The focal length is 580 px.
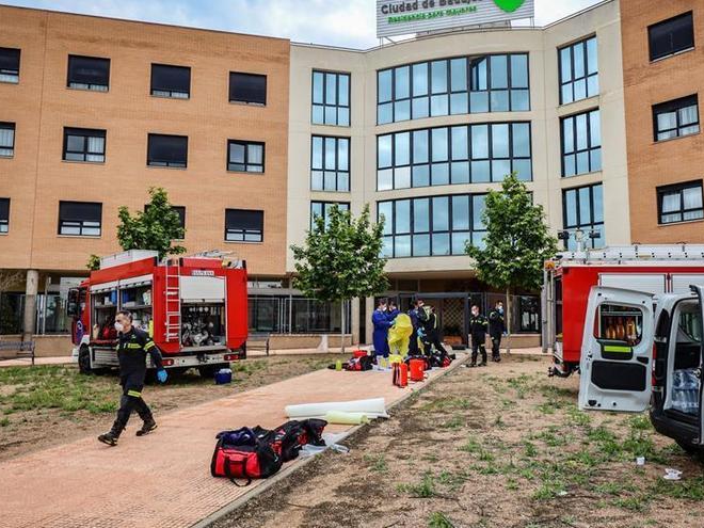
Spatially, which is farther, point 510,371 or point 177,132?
point 177,132

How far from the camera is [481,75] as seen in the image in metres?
27.5

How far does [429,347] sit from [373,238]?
7.36 meters

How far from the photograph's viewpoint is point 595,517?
4595 millimetres

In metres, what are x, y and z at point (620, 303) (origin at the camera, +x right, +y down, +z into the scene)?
(3.54, 0.52, 7.48)

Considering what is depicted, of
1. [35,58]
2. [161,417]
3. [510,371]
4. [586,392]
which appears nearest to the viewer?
[586,392]

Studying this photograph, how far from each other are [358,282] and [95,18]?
1790 centimetres

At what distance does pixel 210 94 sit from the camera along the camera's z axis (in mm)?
28911

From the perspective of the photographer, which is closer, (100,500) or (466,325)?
(100,500)

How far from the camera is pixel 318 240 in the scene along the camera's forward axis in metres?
23.4

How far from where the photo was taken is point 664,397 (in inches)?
232

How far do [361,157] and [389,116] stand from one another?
2.48 m

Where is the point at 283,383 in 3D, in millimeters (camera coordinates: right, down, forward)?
(-1566, 2753, 13597)

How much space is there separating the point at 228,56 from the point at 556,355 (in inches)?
937

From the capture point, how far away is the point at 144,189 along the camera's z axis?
27757mm

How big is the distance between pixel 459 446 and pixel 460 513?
93.1 inches

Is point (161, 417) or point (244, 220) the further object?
point (244, 220)

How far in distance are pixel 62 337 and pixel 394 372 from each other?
1830cm

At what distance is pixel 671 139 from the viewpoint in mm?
22651

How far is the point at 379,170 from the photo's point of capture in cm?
2922

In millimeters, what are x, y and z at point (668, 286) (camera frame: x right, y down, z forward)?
(6330, 449, 11270)

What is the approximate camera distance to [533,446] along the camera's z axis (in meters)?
6.96

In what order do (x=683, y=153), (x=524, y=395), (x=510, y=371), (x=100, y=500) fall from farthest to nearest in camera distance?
(x=683, y=153) → (x=510, y=371) → (x=524, y=395) → (x=100, y=500)
